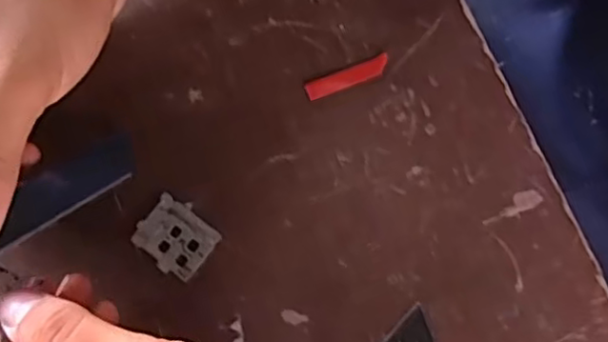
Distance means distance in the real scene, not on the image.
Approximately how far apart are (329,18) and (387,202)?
0.274 feet

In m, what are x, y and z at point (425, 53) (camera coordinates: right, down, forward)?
(0.052, -0.050, 0.285)

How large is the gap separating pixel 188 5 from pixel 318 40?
5.9cm

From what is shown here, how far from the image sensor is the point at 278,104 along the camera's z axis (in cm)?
27.9

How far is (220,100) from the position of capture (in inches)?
10.98

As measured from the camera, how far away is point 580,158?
0.413m

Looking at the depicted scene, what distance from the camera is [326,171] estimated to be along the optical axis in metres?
0.273

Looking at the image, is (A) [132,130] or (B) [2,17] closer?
(B) [2,17]

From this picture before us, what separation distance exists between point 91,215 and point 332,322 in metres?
0.105

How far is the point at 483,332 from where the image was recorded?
264 millimetres

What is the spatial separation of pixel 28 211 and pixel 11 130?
0.048 metres

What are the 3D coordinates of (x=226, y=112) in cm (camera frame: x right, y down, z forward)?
(-3.3, -2.4, 27.7)

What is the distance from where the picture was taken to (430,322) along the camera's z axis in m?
0.263

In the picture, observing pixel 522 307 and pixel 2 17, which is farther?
pixel 522 307

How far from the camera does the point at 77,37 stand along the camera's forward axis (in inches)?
8.68

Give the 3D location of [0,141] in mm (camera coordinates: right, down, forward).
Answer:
(-97, -9, 208)

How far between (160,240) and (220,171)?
0.037m

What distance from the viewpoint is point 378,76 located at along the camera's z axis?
0.927 feet

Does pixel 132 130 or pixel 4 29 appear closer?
pixel 4 29

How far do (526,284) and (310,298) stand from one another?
8.5 centimetres

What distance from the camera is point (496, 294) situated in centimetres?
26.6
